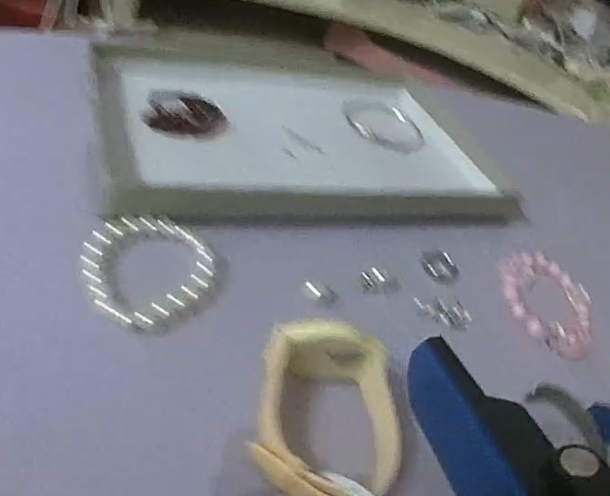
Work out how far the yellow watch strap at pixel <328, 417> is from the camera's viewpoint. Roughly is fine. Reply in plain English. 24 centimetres or so.
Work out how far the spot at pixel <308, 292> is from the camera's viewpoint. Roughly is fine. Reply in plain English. 30 centimetres or so.
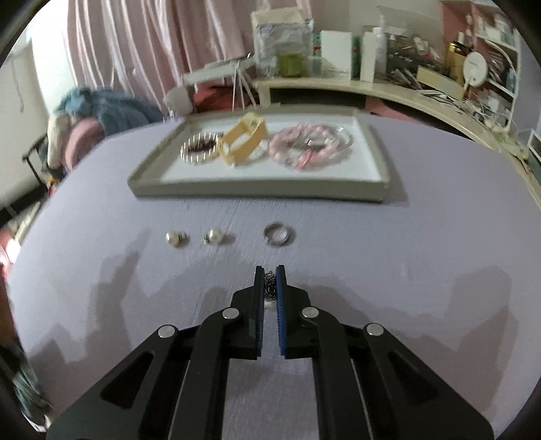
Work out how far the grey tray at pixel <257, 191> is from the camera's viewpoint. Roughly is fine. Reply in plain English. 20 centimetres or so.
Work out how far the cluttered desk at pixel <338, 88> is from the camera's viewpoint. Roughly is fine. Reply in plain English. 54 centimetres or so.
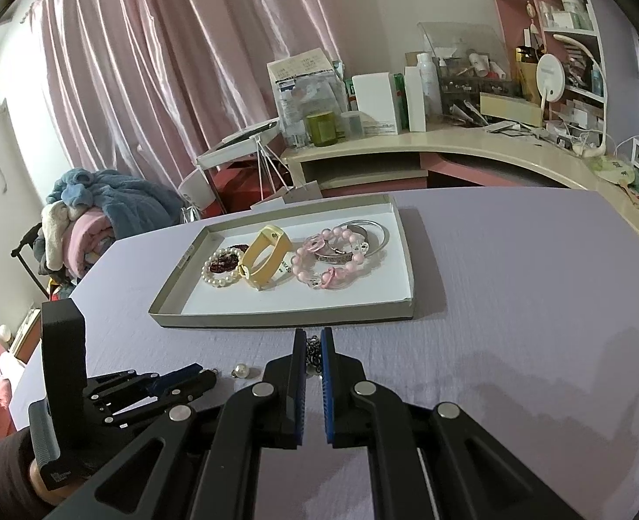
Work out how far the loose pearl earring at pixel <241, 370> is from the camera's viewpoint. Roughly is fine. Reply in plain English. 21 centimetres or so.
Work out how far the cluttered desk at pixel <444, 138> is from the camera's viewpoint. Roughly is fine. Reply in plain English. 62 centimetres or so.
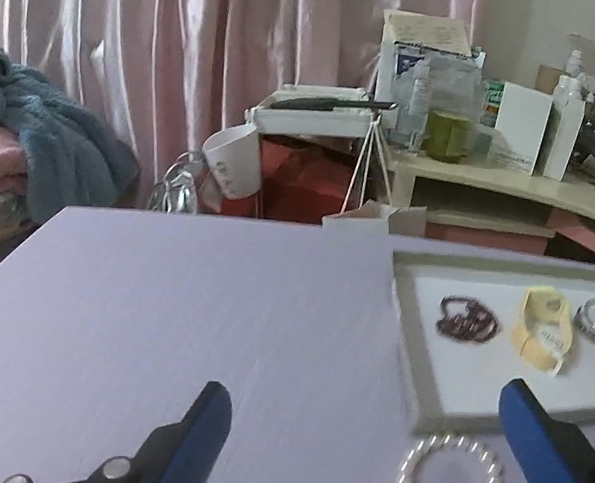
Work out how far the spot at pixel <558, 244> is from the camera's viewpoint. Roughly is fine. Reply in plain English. 75 centimetres or so.
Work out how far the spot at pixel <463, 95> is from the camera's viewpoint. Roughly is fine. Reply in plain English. 73 centimetres or so.
